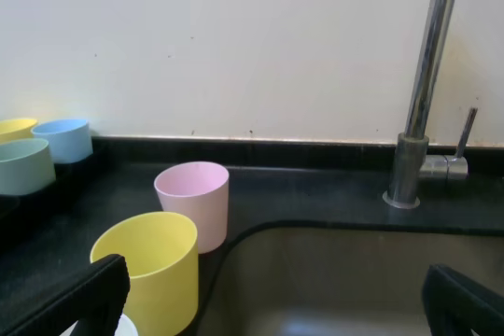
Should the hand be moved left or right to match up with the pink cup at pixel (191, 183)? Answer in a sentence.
Relative to the end effector, the pink cup at pixel (191, 183) falls on the left.
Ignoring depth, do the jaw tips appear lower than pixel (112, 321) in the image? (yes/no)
No.
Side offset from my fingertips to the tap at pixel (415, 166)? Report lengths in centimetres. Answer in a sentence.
Seen from the wrist camera, the tap at pixel (415, 166) is offset from the fingertips by 16.6 centimetres to the right.
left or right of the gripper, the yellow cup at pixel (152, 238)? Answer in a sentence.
In this image, the yellow cup at pixel (152, 238) sits on the gripper's left.
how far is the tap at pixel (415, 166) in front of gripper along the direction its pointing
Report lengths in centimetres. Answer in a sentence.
The approach depth from the fingertips to the tap at pixel (415, 166) is about 26.6 centimetres.
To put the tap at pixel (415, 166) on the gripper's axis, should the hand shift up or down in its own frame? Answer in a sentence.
In gripper coordinates, the vertical direction toward the tap at pixel (415, 166) is down.
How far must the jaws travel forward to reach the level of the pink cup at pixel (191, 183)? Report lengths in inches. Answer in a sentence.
The axial distance from the jaws to the pink cup at pixel (191, 183) is 8.7 inches.
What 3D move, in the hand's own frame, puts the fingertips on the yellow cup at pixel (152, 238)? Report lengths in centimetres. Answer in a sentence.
The fingertips will meet the yellow cup at pixel (152, 238) after a gripper-frame move of 11.1 centimetres to the left, 10.2 centimetres down and 12.9 centimetres forward.
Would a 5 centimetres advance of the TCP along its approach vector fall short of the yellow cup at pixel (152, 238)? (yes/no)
yes
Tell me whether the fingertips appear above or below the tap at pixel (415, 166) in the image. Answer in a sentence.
In the image, the fingertips are below the tap at pixel (415, 166).
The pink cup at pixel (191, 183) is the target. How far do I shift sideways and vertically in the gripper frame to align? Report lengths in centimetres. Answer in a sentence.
To line the gripper up with the pink cup at pixel (191, 183) in its own frame, it should move 10.1 centimetres to the left and 10.1 centimetres down.
